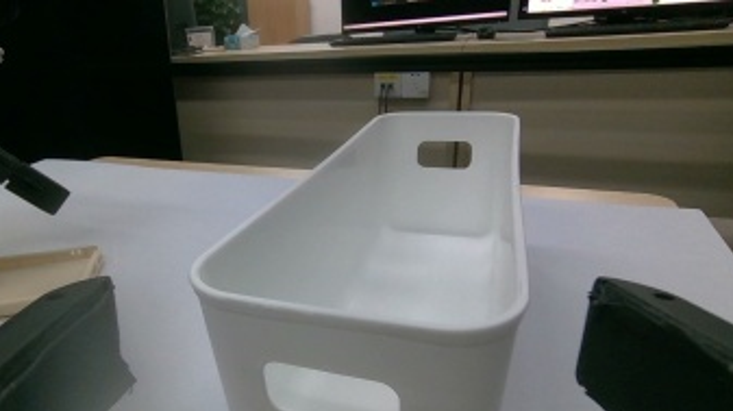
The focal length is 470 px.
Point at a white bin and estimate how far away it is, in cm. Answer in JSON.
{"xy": [364, 288], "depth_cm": 31.4}
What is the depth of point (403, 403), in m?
0.13
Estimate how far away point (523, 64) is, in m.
1.04
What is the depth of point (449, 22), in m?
1.67
